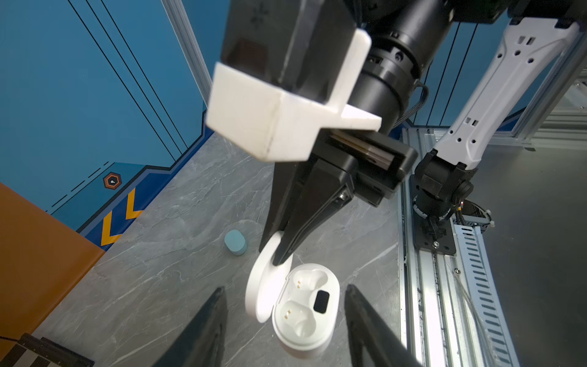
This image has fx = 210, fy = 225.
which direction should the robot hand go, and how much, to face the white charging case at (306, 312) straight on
Right 0.5 inches, down 2.0 inches.

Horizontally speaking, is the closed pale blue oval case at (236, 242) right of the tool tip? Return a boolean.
False

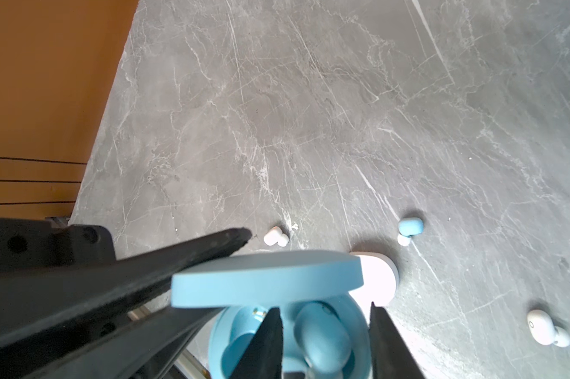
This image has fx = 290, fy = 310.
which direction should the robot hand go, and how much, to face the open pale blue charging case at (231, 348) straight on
Left 1.5 inches, down 0.9 inches.

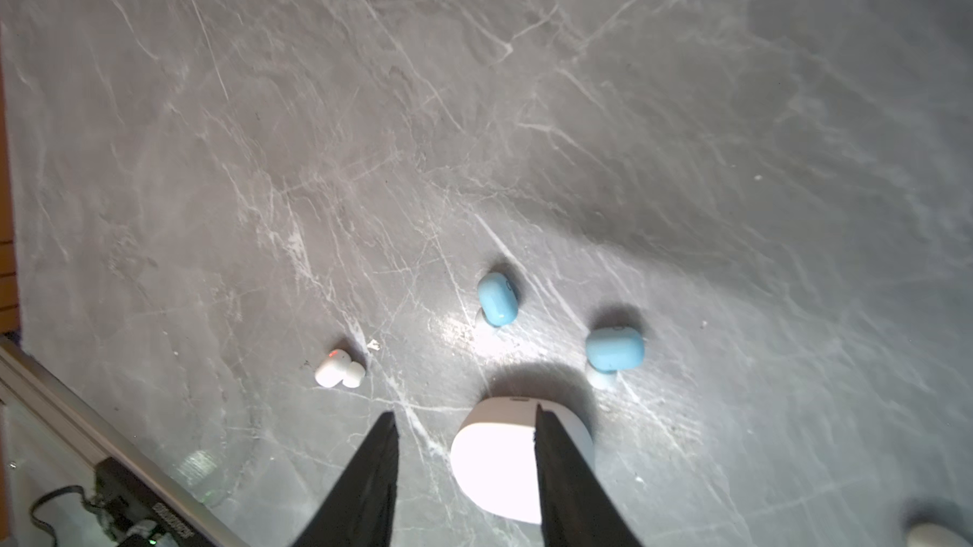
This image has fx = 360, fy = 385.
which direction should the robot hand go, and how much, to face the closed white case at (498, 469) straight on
Right 0.5 inches, down 2.4 inches.

